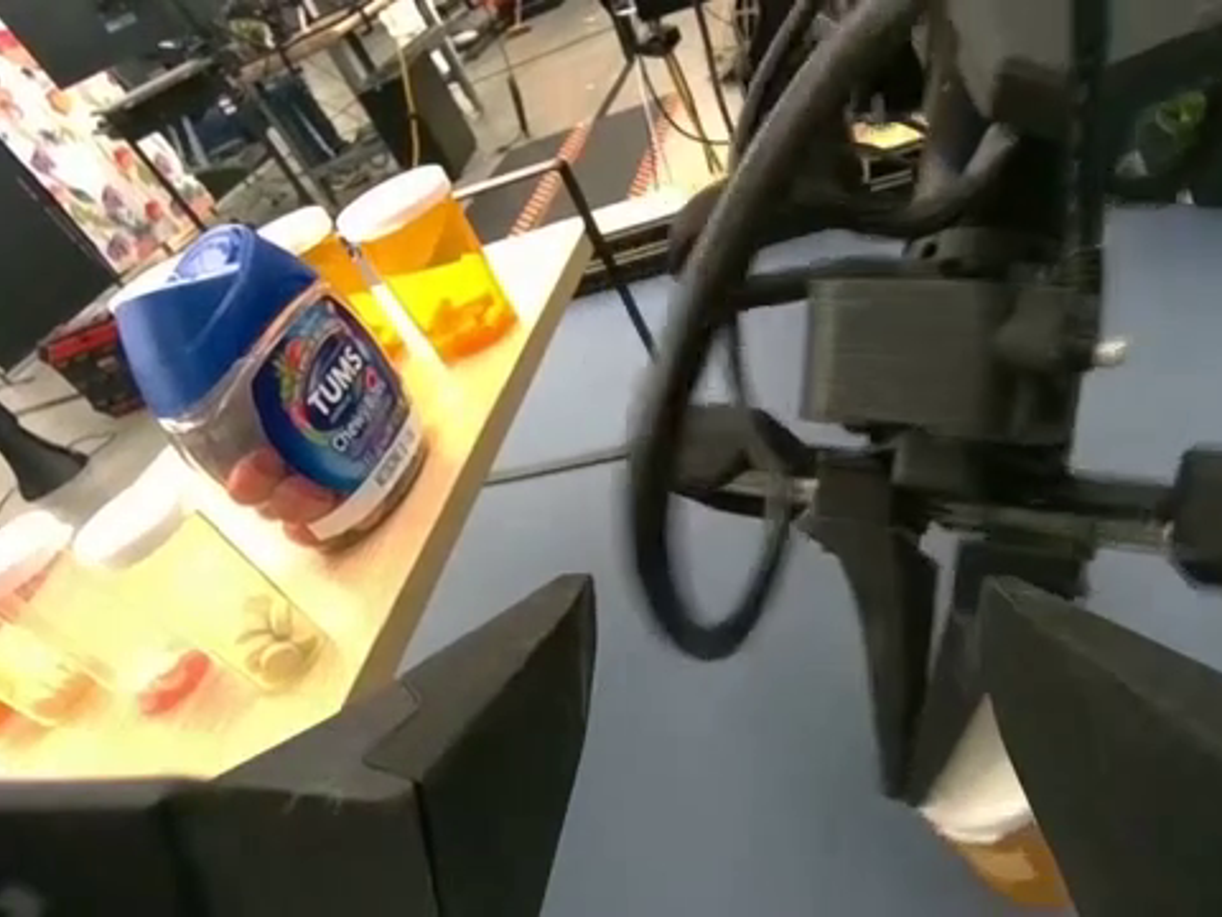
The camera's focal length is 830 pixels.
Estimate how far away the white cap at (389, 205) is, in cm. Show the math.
True size ≈ 4.5 cm
Opposite edges: (341, 235), (443, 173)
Size in pixels = √((443 − 341)² + (235 − 173)²) = 119 px
Depth = focal length × true size / size in pixels = 830 × 4.5 / 119 = 31.4 cm
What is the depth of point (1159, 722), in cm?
6.9
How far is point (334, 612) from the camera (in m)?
0.245
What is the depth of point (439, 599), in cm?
47.3
